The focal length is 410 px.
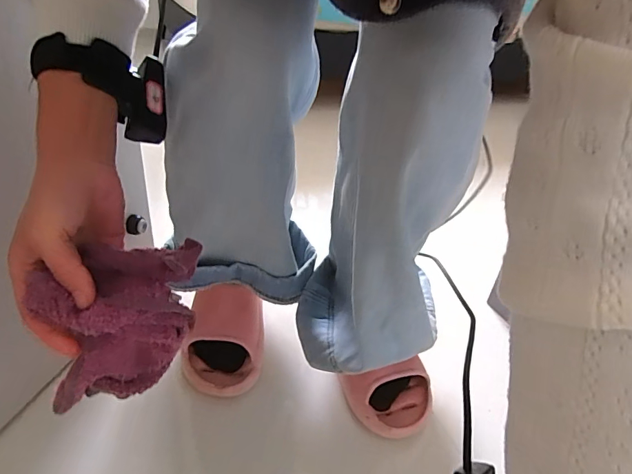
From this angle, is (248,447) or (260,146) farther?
(248,447)

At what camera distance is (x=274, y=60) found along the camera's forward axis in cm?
33.4

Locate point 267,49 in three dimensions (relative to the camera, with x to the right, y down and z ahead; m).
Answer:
(-0.039, -0.149, 0.328)

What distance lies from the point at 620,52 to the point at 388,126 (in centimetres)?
17.9

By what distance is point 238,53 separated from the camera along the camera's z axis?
1.067 ft

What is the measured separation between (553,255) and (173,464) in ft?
1.483

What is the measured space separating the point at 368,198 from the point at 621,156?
21.2 centimetres

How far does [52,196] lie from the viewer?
10.64 inches

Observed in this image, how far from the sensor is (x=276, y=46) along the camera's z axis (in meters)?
0.330

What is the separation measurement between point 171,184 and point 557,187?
380 mm

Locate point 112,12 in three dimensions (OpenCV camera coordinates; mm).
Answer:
(-152, -168, 305)

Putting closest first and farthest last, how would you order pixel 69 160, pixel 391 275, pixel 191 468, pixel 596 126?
1. pixel 596 126
2. pixel 69 160
3. pixel 391 275
4. pixel 191 468

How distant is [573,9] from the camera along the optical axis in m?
0.149

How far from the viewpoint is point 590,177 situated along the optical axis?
14.6cm

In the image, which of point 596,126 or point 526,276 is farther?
point 526,276

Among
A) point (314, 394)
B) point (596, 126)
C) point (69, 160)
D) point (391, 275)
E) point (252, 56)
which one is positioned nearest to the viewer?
point (596, 126)

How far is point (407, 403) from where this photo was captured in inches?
20.18

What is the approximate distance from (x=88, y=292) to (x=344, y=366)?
282 millimetres

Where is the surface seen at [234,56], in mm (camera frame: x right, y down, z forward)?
(-65, -142, 326)

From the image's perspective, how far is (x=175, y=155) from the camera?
0.397 m

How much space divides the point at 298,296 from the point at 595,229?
42.4 centimetres

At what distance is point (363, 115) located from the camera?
0.326 metres

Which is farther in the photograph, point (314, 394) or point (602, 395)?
point (314, 394)
